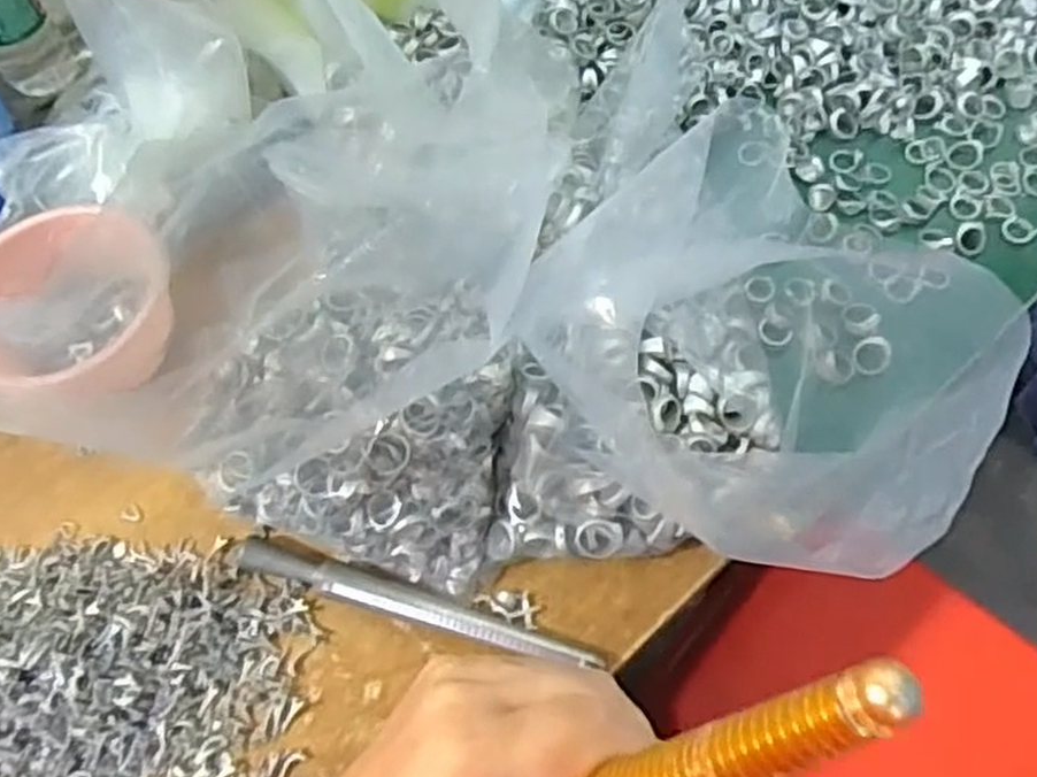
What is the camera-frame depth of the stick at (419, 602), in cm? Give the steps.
Opposite edges: (234, 547), (606, 670)
Physical span across the view ≈ 25.2 cm
Span in the image = sqrt((606 - 234)^2 + (670 - 547)^2) = 392 px
Focal length ≈ 870 px
Depth = focal length * physical span / span in the image = 870 * 25.2 / 392 = 55.9 cm
